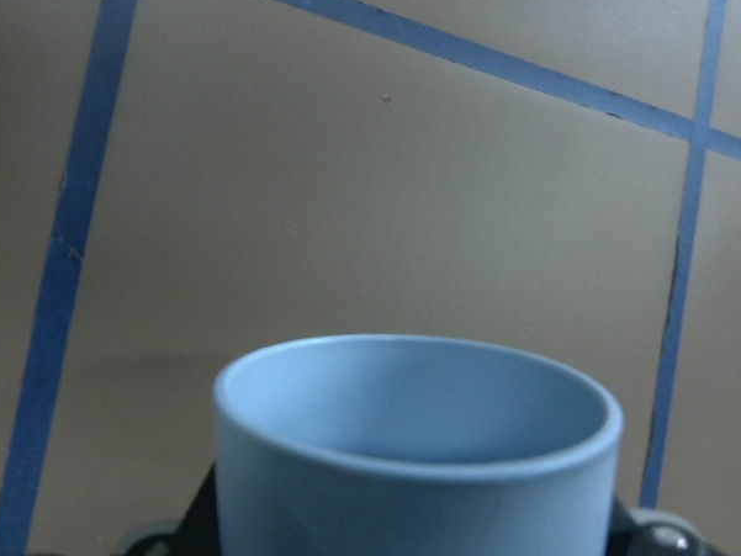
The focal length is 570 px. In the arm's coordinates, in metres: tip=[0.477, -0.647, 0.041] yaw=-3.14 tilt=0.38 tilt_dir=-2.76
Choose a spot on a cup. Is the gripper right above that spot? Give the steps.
Cup: pixel (366, 444)
Where the gripper would land: (343, 432)
Offset right in the image ≈ -0.012 m (measured parallel to the ground, though from here the point appears right of the landing spot)
Offset up in the image ≈ 0.012 m (measured parallel to the ground, though from here the point appears below the landing spot)
Image right, in the arm's axes = (cos(yaw), sin(yaw)) = (cos(-3.14), sin(-3.14)) = (-1.000, -0.002)
Image up, in the arm's axes = (-sin(yaw), cos(yaw)) = (0.002, -1.000)
Move = offset right × image right + offset up × image up = -0.012 × (-1.000, -0.002) + 0.012 × (0.002, -1.000) = (0.012, -0.012) m
New position = tip + move = (0.477, -0.647) + (0.012, -0.012) = (0.489, -0.659) m
Distance to move = √(0.012² + (-0.012)²) = 0.017 m
Lined up (within 0.02 m)? 0.017 < 0.02, so yes
